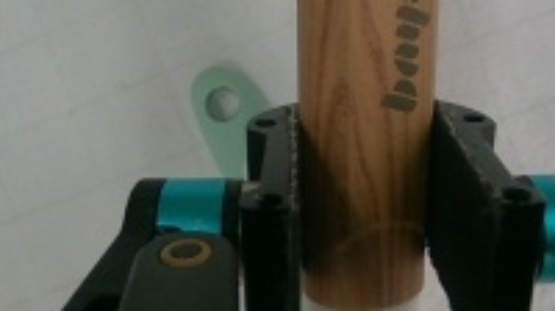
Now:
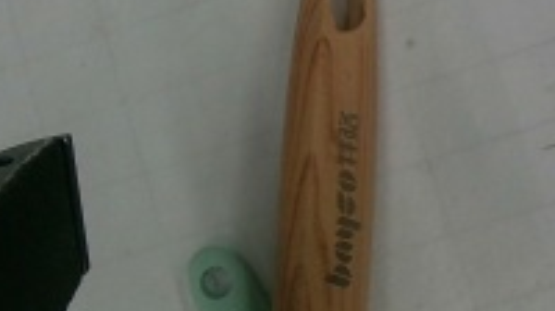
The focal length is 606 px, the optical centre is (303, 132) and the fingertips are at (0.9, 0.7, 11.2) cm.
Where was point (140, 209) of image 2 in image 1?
[132, 37]
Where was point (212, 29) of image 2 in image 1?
out of view
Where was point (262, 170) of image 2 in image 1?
out of view
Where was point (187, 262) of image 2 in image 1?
[189, 88]
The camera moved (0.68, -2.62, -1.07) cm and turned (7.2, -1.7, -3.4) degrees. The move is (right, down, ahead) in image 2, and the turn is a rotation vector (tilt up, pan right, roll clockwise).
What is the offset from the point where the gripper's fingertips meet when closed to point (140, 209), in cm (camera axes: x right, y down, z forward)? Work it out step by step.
Same point in image 1: (132, 37)
Lens distortion: small
Corrected for the turn = (132, 37) rotated by (-7.2, 1.7, 3.4) degrees = (157, 105)
Shift in y = 105 - 209 = -104 px
Pixels from centre = 105 - 132 = -27 px
Depth = (focal length * move down - pixels from centre * move ahead) / shift = (606 * (-2.62) - (-27) * (-1.07)) / (-104) = (-1587.72 - 28.89) / (-104) = -1616.61 / (-104) = 15.5 cm
Right of the camera = (x - centre x) * depth / focal length = (140 - 303) * 15.5 / 606 = -4.2 cm
Down from the camera = (y - centre y) * depth / focal length = (209 - 132) * 15.5 / 606 = 2.0 cm
Offset = (right, down, depth) - fingertips = (-4.2, 2.0, 15.5) - (0.9, 0.7, 11.2) = (-5.1, 1.3, 4.3) cm
Between the fingers? no
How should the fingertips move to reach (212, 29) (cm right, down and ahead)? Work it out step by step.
Same point in image 1: out of view, so can't triangulate
Depth: about 15.7 cm
Right of the camera = (x - centre x) * depth / focal length = (212 - 303) * 15.7 / 606 = -2.4 cm
Down from the camera = (y - centre y) * depth / focal length = (29 - 132) * 15.7 / 606 = -2.7 cm
Offset = (right, down, depth) - fingertips = (-2.4, -2.7, 15.7) - (0.9, 0.7, 11.2) = (-3.3, -3.4, 4.5) cm
Between the fingers? no
